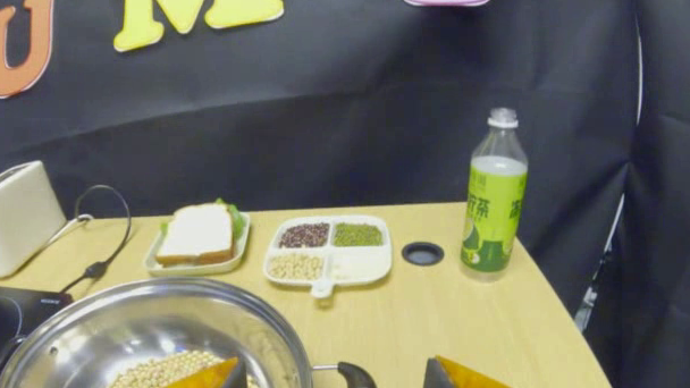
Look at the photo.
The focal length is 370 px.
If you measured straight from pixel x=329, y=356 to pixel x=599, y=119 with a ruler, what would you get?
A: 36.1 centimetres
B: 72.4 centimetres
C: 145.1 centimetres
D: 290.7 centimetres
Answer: B: 72.4 centimetres
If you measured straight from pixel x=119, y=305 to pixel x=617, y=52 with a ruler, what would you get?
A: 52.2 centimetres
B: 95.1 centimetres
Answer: B: 95.1 centimetres
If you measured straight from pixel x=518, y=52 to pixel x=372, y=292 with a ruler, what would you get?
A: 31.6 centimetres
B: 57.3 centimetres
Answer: B: 57.3 centimetres
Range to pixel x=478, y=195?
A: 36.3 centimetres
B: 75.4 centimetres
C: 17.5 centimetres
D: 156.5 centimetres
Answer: A: 36.3 centimetres
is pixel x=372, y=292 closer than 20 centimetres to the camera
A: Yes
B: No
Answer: B: No
